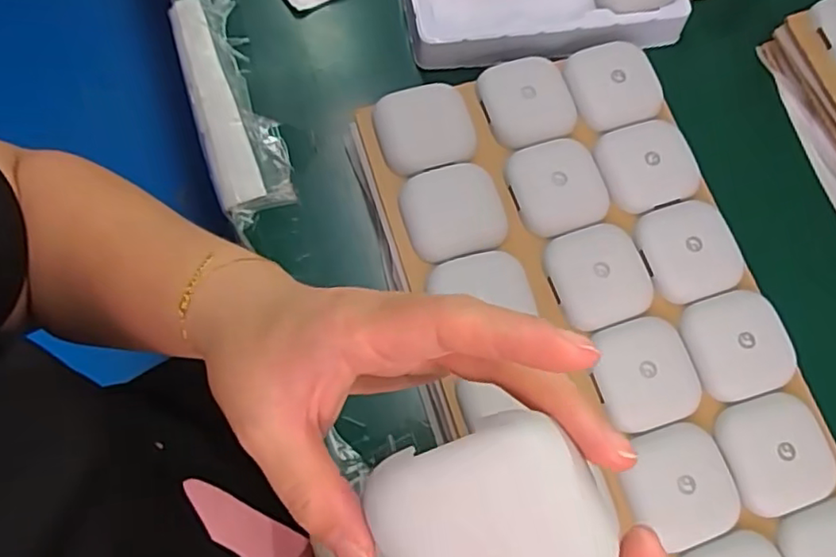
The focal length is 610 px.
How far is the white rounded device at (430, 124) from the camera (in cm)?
42.4
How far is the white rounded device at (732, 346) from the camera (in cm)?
39.1
